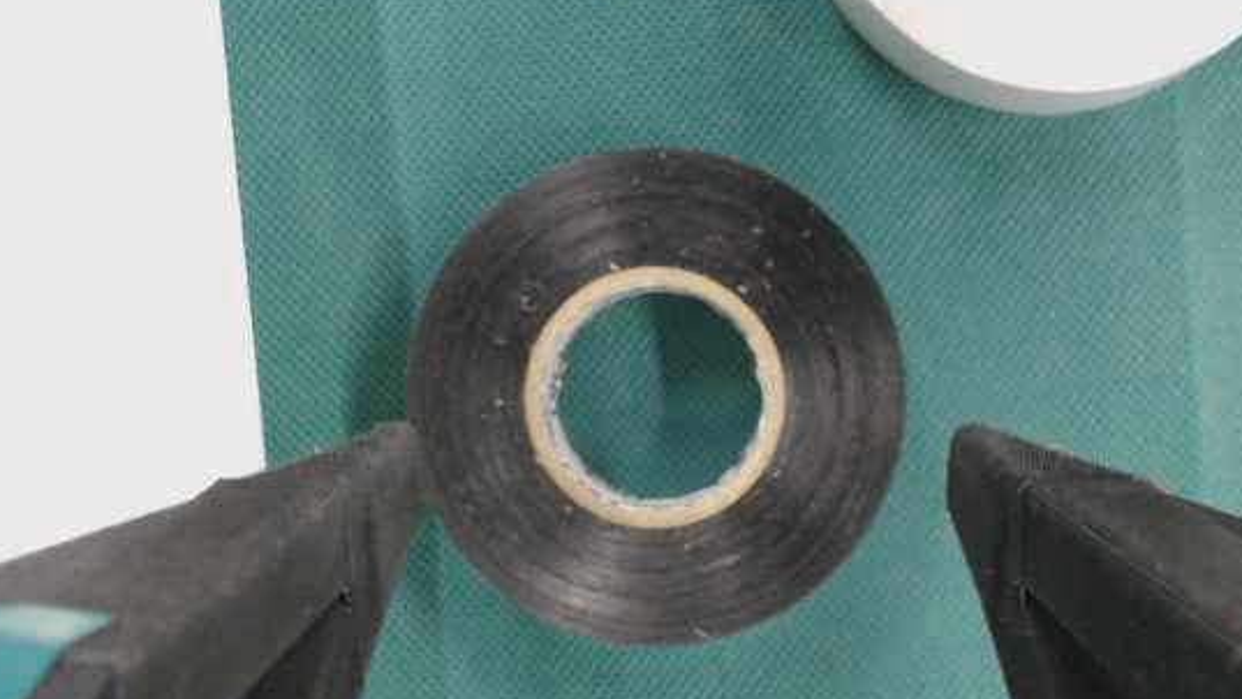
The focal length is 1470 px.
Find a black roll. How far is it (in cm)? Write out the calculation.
Position in the image: (611, 216)
Opposite edges: (410, 396), (903, 396)
Size in pixels = 903 - 410 = 493 px
Actual size ≈ 6.9 cm
Depth = focal length · actual size / size in pixels = 1470 · 6.9 / 493 = 20.6 cm
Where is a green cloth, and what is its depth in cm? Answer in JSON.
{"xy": [1157, 285], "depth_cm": 22.1}
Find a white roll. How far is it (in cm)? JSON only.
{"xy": [1018, 15], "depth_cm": 20.3}
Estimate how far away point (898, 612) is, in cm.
22.3
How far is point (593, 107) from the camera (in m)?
0.224
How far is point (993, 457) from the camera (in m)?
0.147
